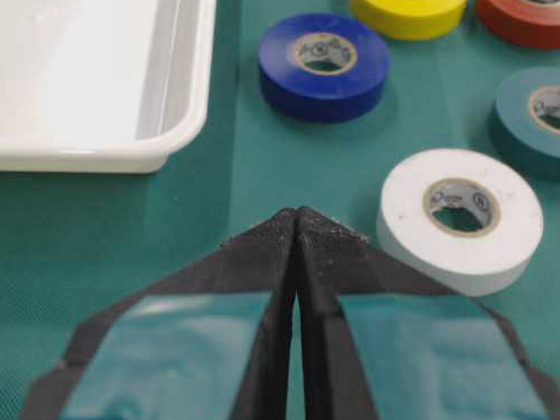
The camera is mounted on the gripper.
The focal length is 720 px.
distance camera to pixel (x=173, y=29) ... 40.5 centimetres
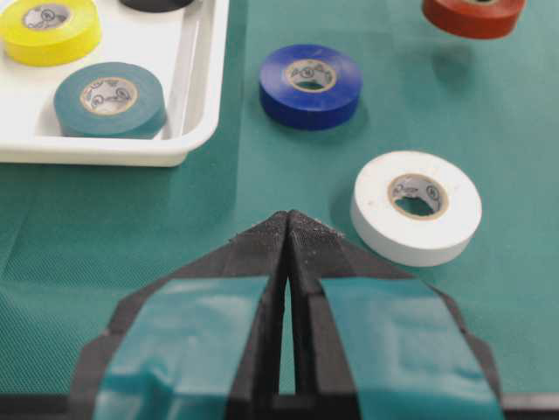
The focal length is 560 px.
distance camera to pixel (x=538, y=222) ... 35.8 centimetres
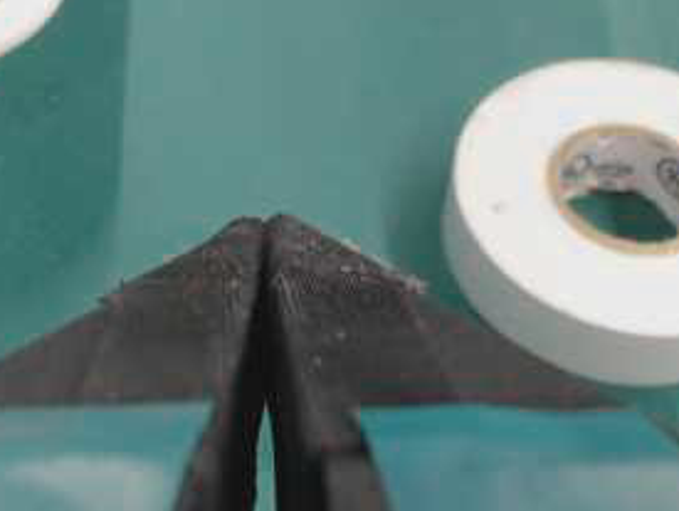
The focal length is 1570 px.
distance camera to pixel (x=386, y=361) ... 10.7 centimetres
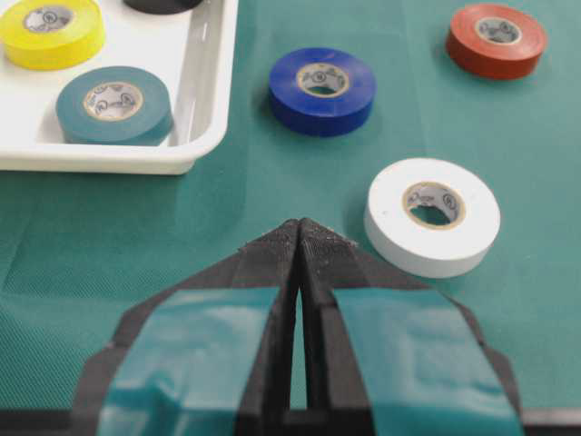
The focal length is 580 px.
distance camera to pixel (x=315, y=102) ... 35.2 centimetres
